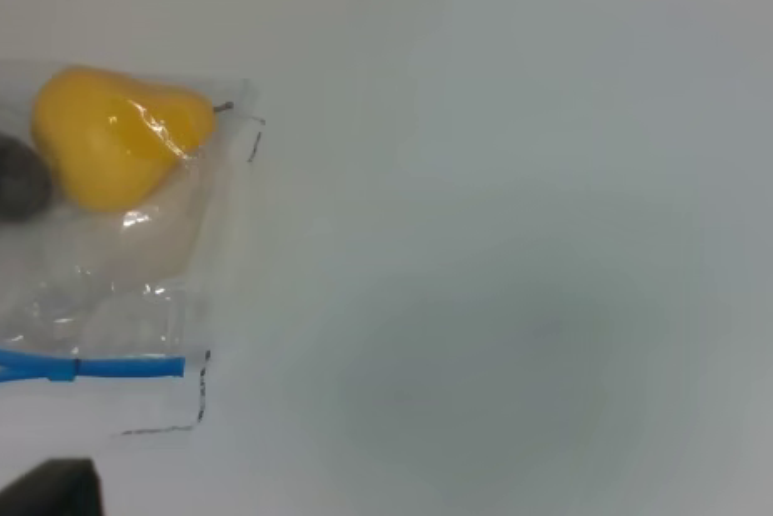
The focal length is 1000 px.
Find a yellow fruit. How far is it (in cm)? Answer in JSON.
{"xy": [112, 132], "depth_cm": 49.5}
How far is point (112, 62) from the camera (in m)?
0.657
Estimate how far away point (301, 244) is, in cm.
53.1
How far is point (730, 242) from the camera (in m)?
0.508
